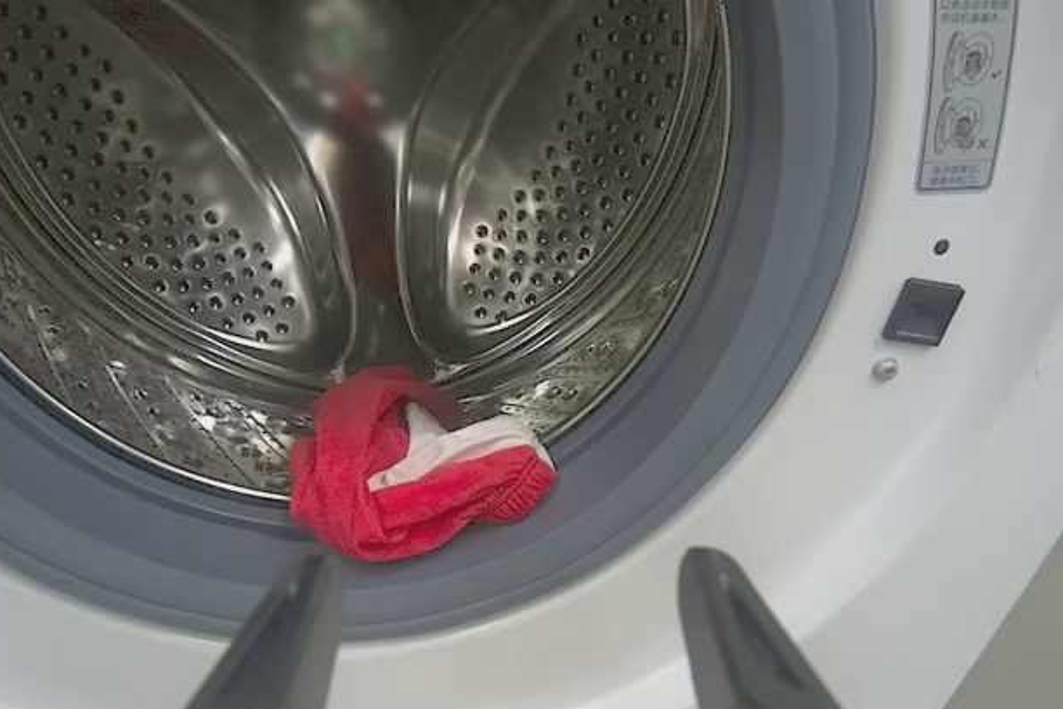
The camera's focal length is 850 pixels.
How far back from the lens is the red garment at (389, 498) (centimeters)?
Approx. 33.4 centimeters
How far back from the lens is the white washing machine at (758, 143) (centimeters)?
Approx. 25.9 centimeters
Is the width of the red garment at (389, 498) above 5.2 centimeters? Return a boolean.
True
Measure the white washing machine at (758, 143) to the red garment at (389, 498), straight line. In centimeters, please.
Approx. 18.4 centimeters
